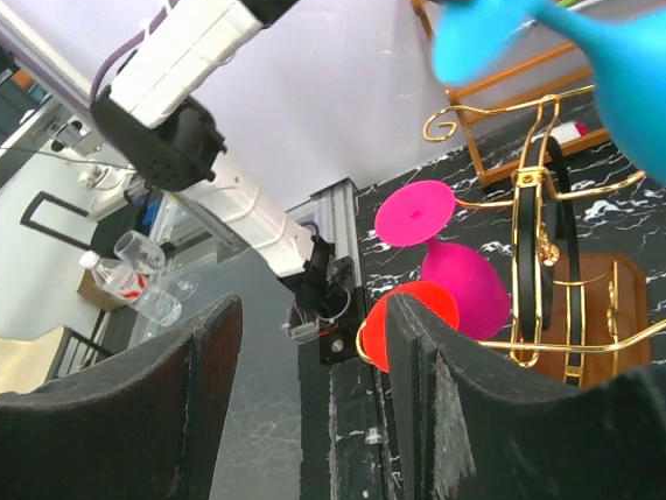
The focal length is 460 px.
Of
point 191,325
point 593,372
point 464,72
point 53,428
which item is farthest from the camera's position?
point 593,372

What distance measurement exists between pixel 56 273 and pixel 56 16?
2203mm

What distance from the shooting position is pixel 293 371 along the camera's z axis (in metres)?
0.731

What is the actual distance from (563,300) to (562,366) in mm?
91

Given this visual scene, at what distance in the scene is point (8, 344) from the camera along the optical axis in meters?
2.101

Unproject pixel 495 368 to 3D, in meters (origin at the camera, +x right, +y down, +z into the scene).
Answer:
(0.029, 0.021, 0.082)

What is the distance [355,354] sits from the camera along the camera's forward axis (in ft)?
2.241

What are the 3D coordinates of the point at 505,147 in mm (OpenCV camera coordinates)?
(292, -174, 769)

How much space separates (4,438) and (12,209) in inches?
114.33

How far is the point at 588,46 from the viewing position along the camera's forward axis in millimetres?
179

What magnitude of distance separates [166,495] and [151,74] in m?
0.415

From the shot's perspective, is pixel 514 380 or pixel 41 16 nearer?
pixel 514 380

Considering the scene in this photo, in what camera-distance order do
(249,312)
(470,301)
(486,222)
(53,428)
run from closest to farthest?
(53,428) < (470,301) < (486,222) < (249,312)

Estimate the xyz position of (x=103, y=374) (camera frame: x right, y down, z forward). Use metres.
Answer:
(-0.040, 0.022, 0.080)

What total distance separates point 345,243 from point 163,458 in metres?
0.764

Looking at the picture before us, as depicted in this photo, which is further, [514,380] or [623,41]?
[623,41]

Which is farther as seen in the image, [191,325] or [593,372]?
[593,372]

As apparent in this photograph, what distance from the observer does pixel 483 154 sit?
787 mm

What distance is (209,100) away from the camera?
0.821 meters

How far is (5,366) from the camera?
204.9 centimetres

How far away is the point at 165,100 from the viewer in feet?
1.421

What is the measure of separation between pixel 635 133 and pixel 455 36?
0.284 ft

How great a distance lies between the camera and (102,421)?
2.39 inches
